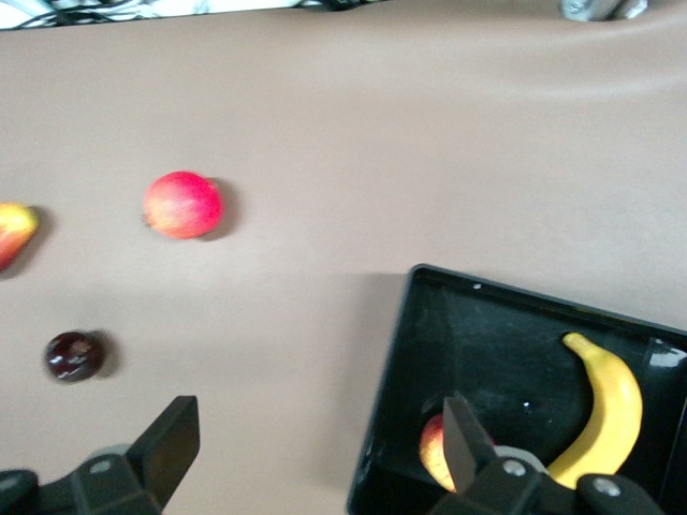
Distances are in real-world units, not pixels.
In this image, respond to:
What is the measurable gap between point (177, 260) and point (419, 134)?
322mm

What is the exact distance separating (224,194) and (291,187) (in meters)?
0.08

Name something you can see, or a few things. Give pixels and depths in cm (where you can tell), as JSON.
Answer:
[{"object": "apple", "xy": [435, 452]}, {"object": "box", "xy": [392, 398], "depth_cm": 46.7}]

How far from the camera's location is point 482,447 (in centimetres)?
11.7

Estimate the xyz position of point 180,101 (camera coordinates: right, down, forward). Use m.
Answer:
(-0.204, -0.197, 0.508)

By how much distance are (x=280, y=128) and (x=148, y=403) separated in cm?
37.3

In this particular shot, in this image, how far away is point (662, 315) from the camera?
0.43 m

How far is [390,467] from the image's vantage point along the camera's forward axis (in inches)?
18.39

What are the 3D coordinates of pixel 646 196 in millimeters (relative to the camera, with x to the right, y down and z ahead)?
(316, -69, 434)

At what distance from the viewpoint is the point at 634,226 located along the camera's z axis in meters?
0.43

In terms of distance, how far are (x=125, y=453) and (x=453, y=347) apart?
389 mm

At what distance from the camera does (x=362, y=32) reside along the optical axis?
47.8 cm

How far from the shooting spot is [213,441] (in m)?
0.50

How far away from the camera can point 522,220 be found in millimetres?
451

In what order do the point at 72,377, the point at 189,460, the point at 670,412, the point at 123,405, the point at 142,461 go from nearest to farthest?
the point at 142,461 → the point at 189,460 → the point at 670,412 → the point at 72,377 → the point at 123,405

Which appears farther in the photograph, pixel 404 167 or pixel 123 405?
pixel 123 405

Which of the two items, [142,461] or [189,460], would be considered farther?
[189,460]

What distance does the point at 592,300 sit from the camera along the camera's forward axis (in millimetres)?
441
